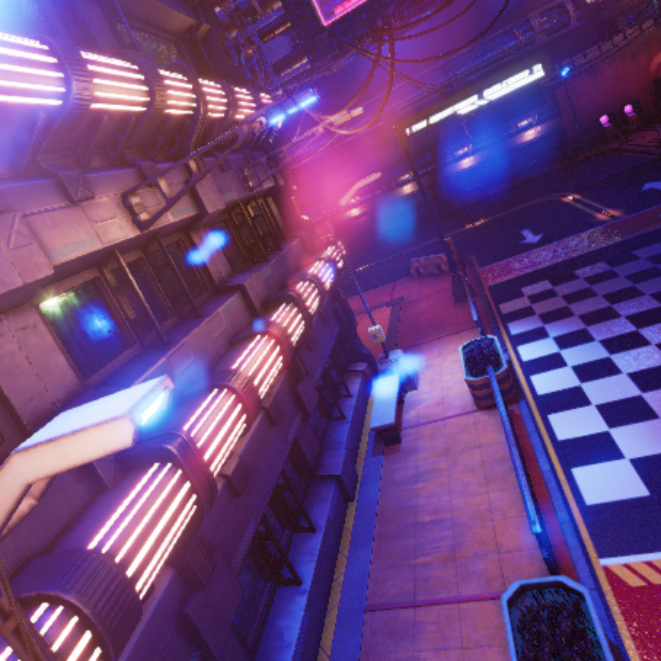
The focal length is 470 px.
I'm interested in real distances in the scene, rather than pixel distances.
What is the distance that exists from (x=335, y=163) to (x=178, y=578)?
39.4m

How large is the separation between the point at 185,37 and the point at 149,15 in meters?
1.91

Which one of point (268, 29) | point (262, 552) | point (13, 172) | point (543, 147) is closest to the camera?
point (13, 172)

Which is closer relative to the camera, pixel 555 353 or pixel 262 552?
pixel 262 552

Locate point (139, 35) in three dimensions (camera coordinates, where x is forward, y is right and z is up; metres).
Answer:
(9.99, -4.43, 6.81)

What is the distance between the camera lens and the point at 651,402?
10.1m

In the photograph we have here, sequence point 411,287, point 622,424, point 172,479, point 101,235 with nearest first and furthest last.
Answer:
point 172,479
point 101,235
point 622,424
point 411,287

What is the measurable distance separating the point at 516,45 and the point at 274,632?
3929cm

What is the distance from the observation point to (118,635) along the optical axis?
356 centimetres

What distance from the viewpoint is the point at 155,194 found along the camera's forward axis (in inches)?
291

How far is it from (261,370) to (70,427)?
526 cm

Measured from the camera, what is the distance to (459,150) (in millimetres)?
38717

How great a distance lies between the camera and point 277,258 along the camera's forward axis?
11.5 metres

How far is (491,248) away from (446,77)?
1857 centimetres

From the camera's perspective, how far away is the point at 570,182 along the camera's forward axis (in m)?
30.1

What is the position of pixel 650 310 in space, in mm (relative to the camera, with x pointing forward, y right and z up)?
(13206, 8396, 578)

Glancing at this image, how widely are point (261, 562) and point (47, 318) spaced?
5292 mm

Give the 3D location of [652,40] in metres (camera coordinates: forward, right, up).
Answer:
(33.62, 22.37, 20.41)

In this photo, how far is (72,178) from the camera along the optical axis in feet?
18.4

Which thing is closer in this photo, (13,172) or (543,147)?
(13,172)

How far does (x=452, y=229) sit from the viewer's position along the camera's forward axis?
106 ft

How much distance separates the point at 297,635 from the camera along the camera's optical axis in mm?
7366

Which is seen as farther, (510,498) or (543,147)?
(543,147)
